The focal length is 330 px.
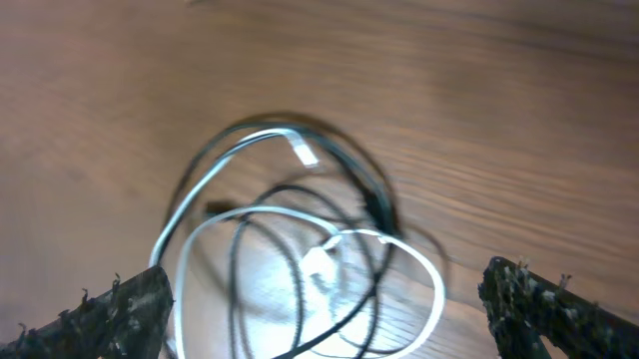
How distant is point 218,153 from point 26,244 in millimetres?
292

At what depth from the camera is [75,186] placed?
346mm

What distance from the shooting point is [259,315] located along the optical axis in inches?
10.99

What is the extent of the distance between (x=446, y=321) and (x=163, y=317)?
202 millimetres

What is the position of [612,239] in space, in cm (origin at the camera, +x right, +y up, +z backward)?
(17.9, -3.8, -19.5)

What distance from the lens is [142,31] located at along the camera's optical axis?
30.5cm

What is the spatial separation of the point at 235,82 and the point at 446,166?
18.2 cm

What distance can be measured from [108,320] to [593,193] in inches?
9.86

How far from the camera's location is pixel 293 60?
10.09 inches

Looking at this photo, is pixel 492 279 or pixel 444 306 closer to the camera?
pixel 492 279

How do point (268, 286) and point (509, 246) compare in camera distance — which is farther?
point (268, 286)

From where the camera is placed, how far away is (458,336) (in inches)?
8.91

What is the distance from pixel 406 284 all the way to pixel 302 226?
9.0 cm

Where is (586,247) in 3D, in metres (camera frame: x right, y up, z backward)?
(0.168, -0.043, -0.199)

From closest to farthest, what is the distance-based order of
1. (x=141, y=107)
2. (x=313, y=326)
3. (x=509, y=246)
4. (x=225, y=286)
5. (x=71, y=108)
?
(x=509, y=246) → (x=313, y=326) → (x=225, y=286) → (x=141, y=107) → (x=71, y=108)

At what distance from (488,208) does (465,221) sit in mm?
17

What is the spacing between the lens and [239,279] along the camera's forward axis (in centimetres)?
28.4

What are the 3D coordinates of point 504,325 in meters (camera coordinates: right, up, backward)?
(0.050, -0.039, -0.085)

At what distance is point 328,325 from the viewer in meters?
0.258

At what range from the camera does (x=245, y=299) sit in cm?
28.3

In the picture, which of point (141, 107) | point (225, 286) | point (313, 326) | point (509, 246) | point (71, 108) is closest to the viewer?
point (509, 246)

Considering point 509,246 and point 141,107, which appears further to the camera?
point 141,107

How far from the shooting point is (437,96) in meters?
0.223
